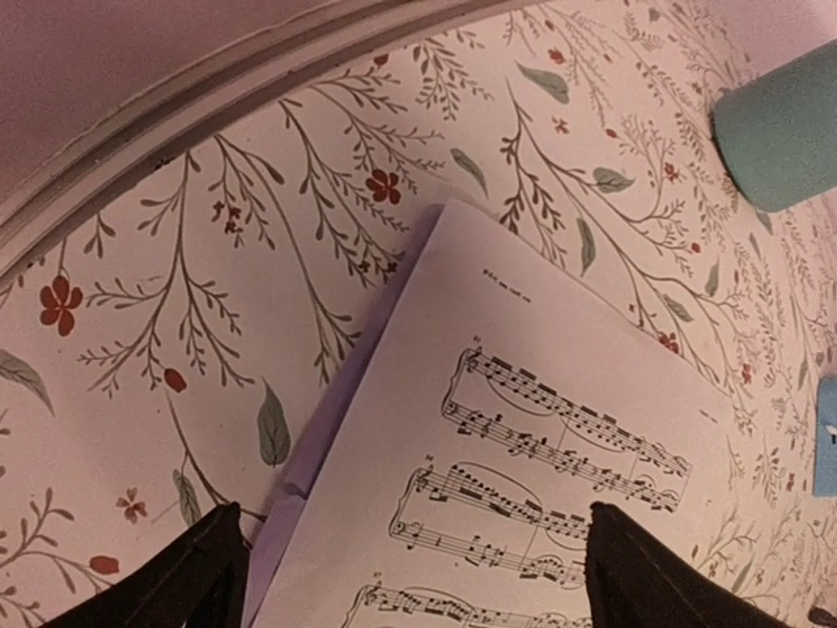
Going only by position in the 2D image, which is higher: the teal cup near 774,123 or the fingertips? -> In the 2D image, the teal cup near 774,123 appears higher than the fingertips.
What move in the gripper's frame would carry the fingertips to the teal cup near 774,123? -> It's 234 millimeters to the right, 106 millimeters up and 177 millimeters forward.
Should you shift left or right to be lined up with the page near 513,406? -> Right for the page near 513,406.
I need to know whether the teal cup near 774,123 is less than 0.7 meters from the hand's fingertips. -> Yep
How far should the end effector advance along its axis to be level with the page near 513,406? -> That'd be 72 millimeters.
